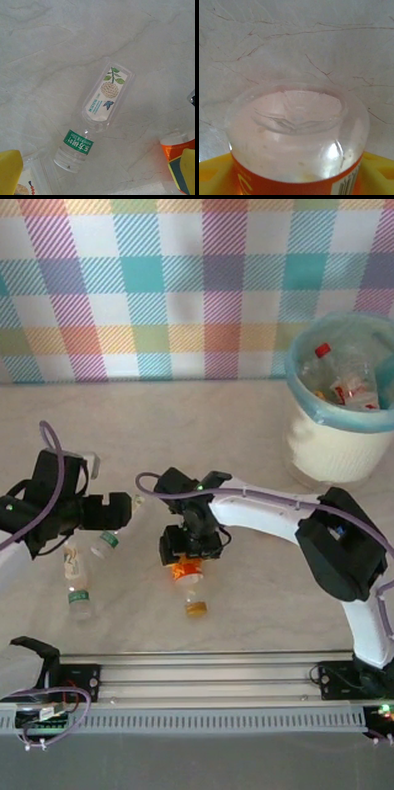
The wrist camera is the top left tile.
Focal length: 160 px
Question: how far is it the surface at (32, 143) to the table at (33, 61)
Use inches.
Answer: 5.2 inches

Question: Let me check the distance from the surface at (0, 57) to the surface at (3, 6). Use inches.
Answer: 3.7 inches

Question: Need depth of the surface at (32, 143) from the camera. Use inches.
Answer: 9.6 inches

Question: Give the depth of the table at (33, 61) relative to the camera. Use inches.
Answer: 10.4 inches

